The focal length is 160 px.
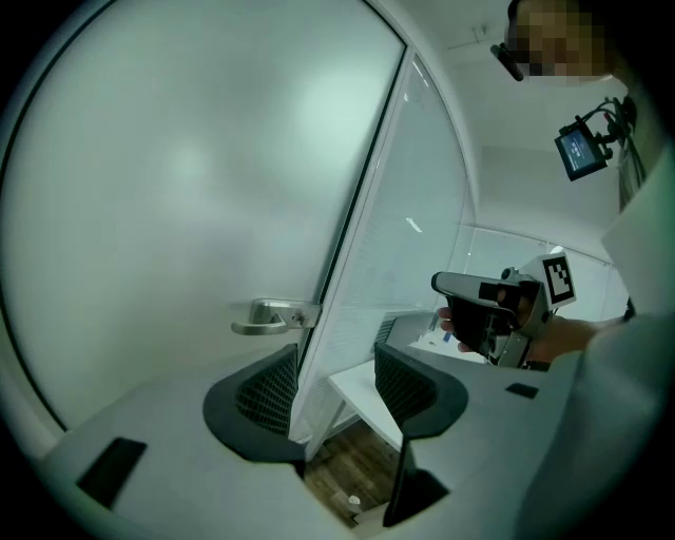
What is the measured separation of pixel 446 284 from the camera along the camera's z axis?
0.188 meters

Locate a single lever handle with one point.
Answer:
[264,315]

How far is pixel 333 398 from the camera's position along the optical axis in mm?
428

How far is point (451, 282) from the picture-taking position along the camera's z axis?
185 mm
